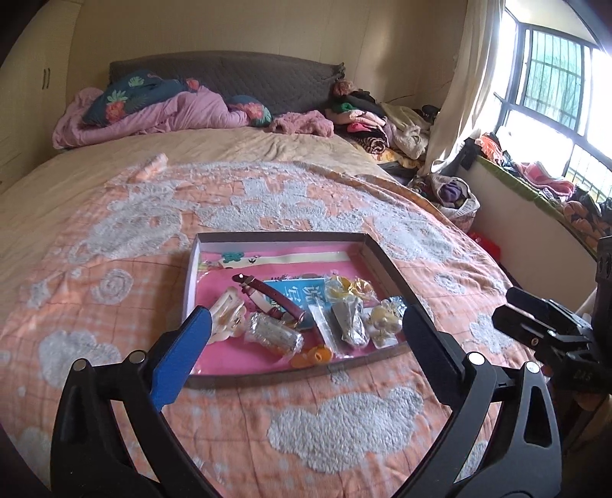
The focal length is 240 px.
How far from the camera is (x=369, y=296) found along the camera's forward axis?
1.077 ft

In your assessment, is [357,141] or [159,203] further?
[357,141]

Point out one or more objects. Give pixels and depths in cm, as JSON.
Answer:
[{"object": "tray", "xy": [377, 257], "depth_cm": 39.8}, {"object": "maroon watch strap", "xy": [279, 298], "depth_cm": 26.1}, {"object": "orange bedspread", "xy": [115, 268], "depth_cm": 27.3}]

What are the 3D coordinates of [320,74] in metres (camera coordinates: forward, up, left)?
(1.661, 1.464, -0.135)

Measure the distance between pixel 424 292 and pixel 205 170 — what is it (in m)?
0.654

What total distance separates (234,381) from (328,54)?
8.003 ft

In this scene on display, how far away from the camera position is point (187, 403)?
0.172 m

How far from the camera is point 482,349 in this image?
27.7 centimetres

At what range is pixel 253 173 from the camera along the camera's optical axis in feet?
2.194

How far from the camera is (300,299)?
1.033 feet

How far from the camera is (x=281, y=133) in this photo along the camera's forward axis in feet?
4.182

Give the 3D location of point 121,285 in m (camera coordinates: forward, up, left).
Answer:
(0.260, -0.059, 0.265)

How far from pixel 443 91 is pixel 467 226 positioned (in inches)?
49.71

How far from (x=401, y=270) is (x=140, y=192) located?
0.618 meters

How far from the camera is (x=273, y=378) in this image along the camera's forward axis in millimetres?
200

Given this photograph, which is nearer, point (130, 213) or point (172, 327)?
point (172, 327)

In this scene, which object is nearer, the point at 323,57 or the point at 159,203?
the point at 159,203

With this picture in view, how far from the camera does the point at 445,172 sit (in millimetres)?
1597
